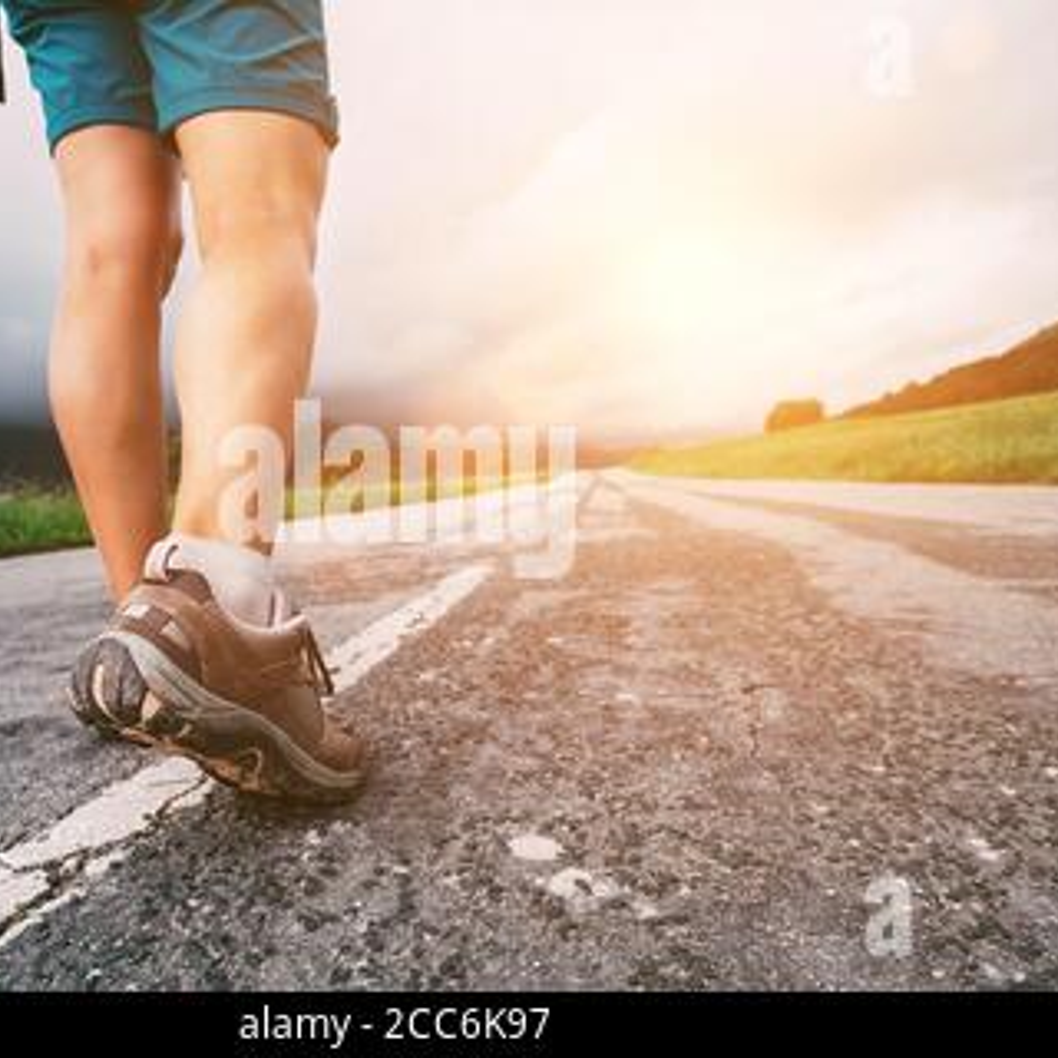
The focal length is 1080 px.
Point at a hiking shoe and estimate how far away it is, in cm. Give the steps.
Position in the image: (219, 689)
Edge pixels: (107, 629), (362, 772)
Size in the image = sqrt((362 - 107)^2 + (772 - 629)^2) = 292 px
Physical size: about 21.8 cm
Depth = focal length * physical size / size in the image = 1080 * 21.8 / 292 = 80.6 cm
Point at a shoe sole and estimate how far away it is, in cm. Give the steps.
Position in the image: (196, 725)
Edge pixels: (77, 666), (352, 798)
Size in the image = sqrt((352 - 77)^2 + (798 - 666)^2) = 305 px
Physical size: about 22.2 cm
Depth = focal length * physical size / size in the image = 1080 * 22.2 / 305 = 78.6 cm
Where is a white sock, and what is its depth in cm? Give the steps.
Position in the image: (226, 576)
Edge pixels: (163, 540), (285, 610)
Size in the image = sqrt((285 - 163)^2 + (610 - 540)^2) = 141 px
Physical size: about 11.0 cm
Depth = focal length * physical size / size in the image = 1080 * 11.0 / 141 = 84.3 cm
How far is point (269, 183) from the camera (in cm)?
94.3
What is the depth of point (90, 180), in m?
1.09
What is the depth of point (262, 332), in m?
0.91
